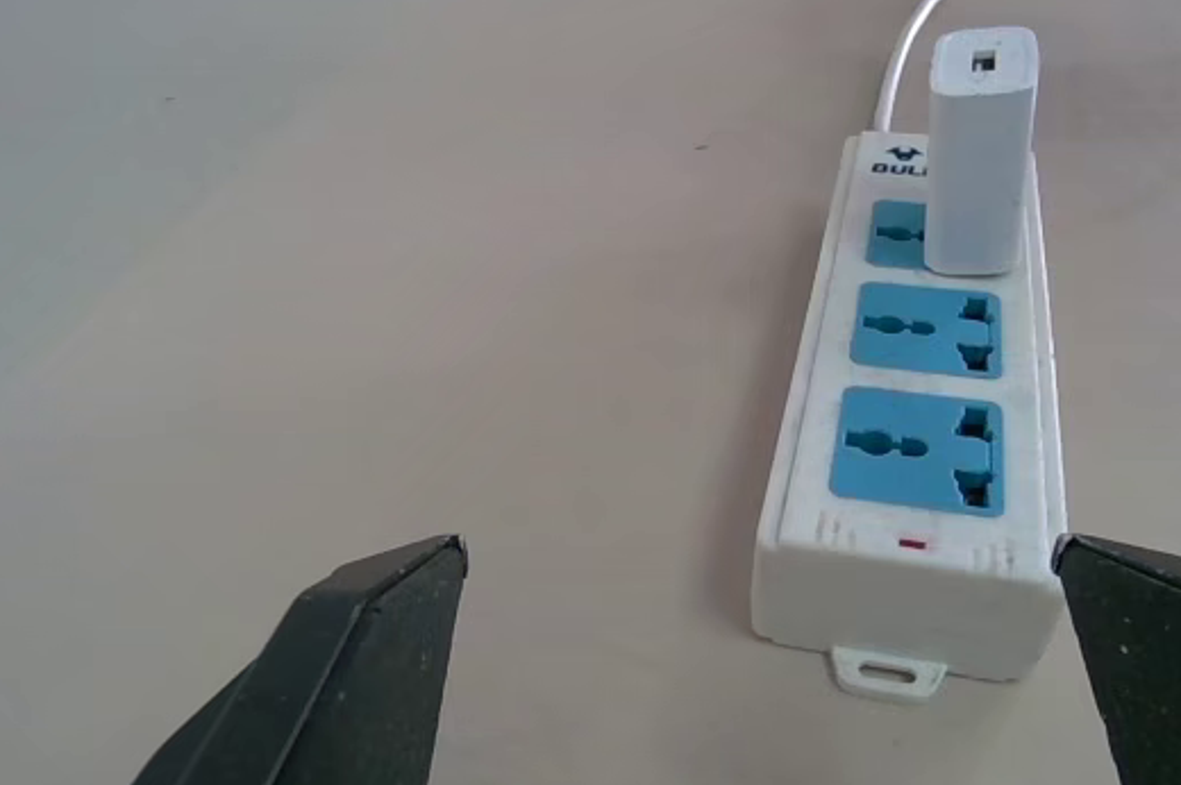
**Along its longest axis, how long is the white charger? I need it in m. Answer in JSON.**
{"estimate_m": 0.054}

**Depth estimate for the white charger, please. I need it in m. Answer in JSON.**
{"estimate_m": 0.192}

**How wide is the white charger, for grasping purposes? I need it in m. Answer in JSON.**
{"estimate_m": 0.021}

